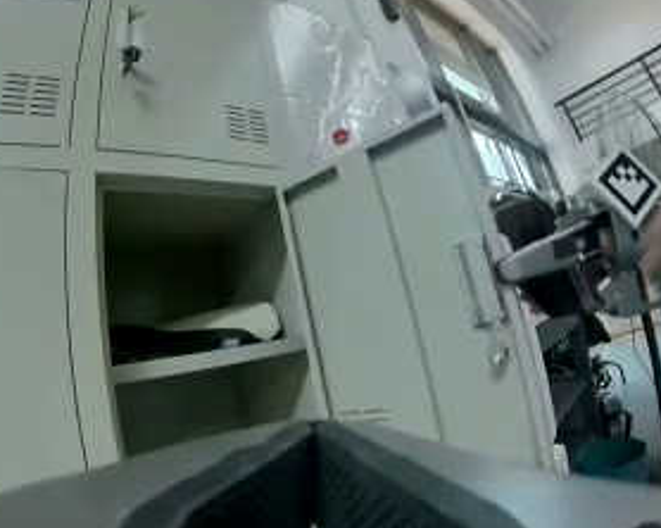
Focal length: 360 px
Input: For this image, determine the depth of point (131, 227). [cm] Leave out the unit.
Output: 50.8
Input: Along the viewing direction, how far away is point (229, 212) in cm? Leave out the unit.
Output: 54.5
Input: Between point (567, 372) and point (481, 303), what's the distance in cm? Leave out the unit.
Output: 142.0
